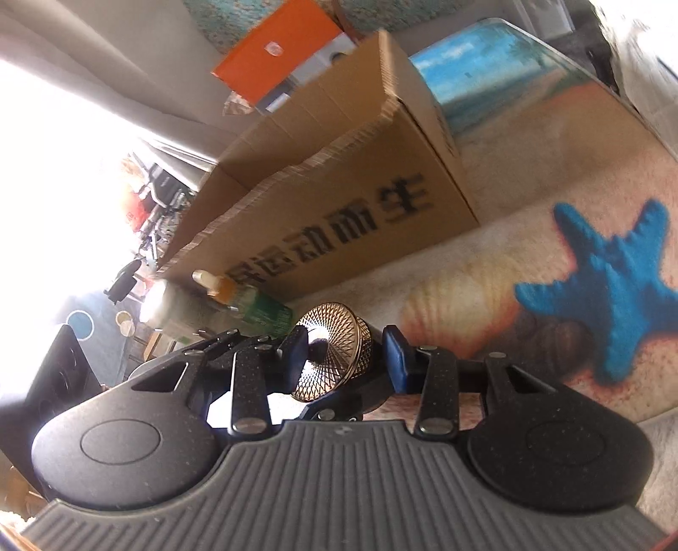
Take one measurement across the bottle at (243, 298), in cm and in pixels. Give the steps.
Physical span: about 3.1 cm
Edge pixels: (233, 315), (251, 285)
Span in pixels = sqrt((251 - 233)^2 + (315 - 285)^2) = 35 px
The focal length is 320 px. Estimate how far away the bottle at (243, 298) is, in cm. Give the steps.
Distance = focal length * physical span / span in pixels = 320 * 3.1 / 35 = 28.3 cm
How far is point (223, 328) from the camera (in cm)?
29.8
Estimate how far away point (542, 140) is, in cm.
21.7
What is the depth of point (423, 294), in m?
0.222
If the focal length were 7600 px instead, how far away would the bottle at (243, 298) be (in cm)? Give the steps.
Distance = focal length * physical span / span in pixels = 7600 * 3.1 / 35 = 673.1 cm
